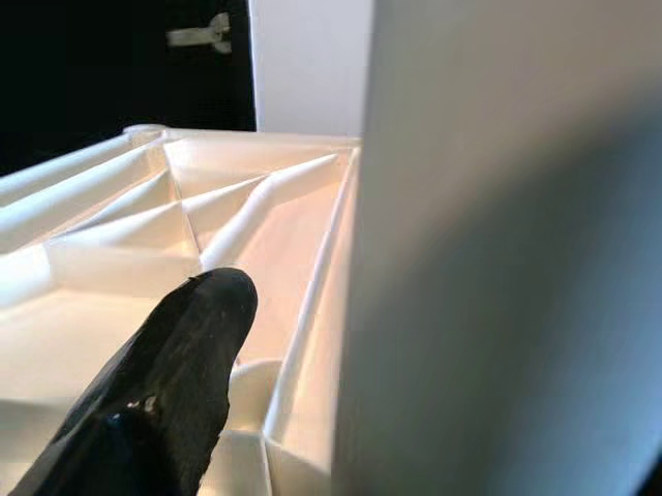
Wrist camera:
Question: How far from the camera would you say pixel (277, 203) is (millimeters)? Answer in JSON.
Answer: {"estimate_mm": 333}

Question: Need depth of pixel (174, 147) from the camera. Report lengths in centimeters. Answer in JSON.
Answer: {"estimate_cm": 43.3}

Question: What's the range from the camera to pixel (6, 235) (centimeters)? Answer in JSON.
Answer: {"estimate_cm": 24.2}

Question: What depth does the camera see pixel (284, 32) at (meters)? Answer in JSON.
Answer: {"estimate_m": 0.629}

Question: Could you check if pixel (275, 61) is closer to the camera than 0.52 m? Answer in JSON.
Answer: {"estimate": false}

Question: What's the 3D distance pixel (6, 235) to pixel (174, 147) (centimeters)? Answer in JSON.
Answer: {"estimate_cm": 21.5}

